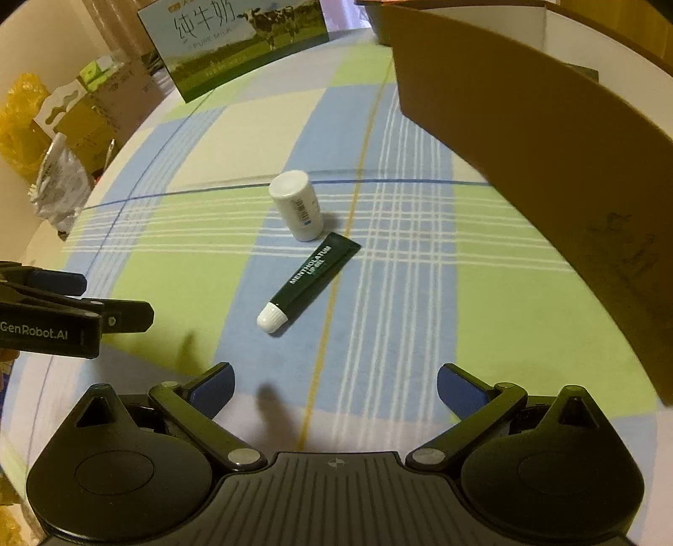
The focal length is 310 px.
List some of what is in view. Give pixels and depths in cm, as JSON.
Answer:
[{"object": "brown cardboard box", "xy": [547, 159], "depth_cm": 14.2}, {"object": "dark green tube", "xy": [310, 280], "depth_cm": 19.5}, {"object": "small white bottle", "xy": [296, 205], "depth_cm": 19.2}, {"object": "milk carton box", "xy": [236, 42], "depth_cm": 36.4}]

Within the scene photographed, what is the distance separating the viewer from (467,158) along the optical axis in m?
0.221

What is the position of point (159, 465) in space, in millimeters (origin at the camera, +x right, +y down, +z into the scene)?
(-35, 34, 49)

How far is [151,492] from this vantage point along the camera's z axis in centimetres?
4.1

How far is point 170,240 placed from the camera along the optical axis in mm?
258

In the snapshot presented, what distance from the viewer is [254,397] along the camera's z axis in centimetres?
17.4

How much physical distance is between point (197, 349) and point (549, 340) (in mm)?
222

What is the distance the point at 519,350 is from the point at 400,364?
0.069 metres

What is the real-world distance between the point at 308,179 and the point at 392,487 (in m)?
0.177

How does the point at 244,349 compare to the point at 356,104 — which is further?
the point at 356,104

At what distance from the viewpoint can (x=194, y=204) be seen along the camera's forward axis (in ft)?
0.898

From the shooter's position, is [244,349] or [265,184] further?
[265,184]

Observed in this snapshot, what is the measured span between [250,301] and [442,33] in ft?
0.748

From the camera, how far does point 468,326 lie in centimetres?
16.7

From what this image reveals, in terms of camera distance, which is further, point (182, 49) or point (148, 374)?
point (182, 49)

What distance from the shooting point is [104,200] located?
1.104 feet

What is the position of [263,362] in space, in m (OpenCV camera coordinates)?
(-0.043, 0.042, 0.183)

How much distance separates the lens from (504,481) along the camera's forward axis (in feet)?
0.147
